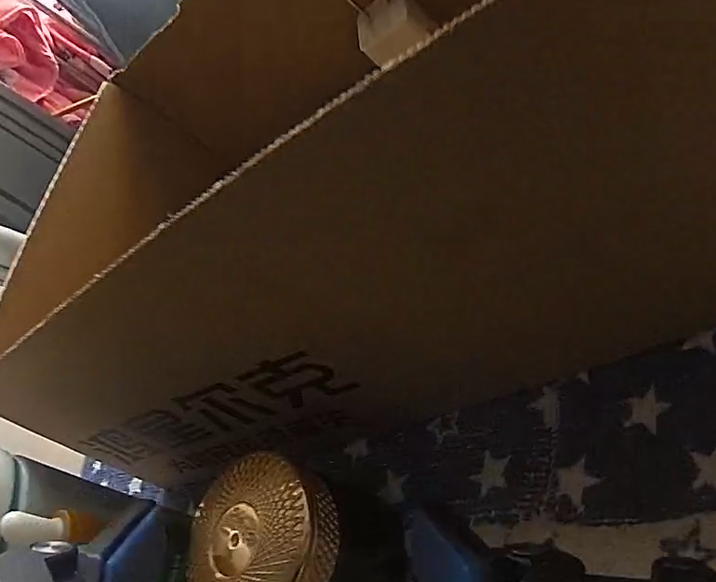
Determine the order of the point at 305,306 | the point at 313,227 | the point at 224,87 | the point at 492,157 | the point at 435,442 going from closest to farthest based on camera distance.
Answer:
the point at 492,157
the point at 313,227
the point at 305,306
the point at 435,442
the point at 224,87

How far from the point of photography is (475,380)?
214 millimetres

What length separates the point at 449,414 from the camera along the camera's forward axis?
0.234 meters

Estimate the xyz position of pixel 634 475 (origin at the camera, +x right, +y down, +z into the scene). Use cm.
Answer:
(7.6, 4.8, 17.3)

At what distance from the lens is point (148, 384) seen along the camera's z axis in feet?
0.785

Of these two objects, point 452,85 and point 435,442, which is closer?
point 452,85

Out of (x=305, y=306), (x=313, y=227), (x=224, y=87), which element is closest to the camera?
(x=313, y=227)

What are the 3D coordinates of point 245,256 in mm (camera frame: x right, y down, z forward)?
(-28, -9, 172)

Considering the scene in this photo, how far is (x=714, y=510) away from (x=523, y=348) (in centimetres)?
7.2

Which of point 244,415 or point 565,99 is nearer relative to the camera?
point 565,99

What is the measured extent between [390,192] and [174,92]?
0.306 m

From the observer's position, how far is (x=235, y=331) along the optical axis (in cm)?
20.3

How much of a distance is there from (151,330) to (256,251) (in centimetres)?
5.8

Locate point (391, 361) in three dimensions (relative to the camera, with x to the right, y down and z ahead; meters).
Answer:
(0.010, 0.021, 0.208)

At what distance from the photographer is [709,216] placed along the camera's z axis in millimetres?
143

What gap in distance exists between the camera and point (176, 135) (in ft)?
1.404

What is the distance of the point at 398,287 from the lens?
0.177 meters

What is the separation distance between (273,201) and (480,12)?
65mm

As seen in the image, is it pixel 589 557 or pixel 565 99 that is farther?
pixel 589 557

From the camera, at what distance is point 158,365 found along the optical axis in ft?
0.746

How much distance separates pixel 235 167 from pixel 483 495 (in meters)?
0.314

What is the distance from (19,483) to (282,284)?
0.132 metres

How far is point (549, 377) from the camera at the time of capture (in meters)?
0.208
